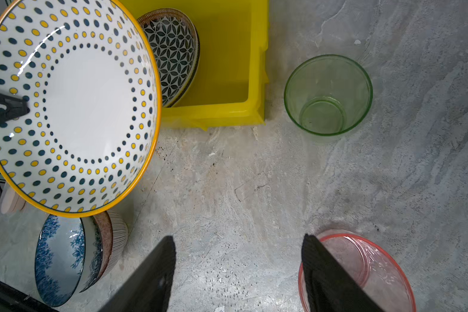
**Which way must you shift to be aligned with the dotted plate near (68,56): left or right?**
left

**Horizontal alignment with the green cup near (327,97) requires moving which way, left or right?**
right

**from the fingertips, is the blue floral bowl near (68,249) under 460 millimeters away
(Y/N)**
Y

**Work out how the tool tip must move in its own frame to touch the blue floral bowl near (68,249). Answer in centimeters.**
left 26.3 centimeters, down 21.1 centimeters, forward 14.7 centimeters

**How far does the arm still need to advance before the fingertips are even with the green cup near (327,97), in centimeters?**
approx. 21.2 centimeters

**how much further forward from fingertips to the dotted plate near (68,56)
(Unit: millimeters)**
approx. 167 millimeters

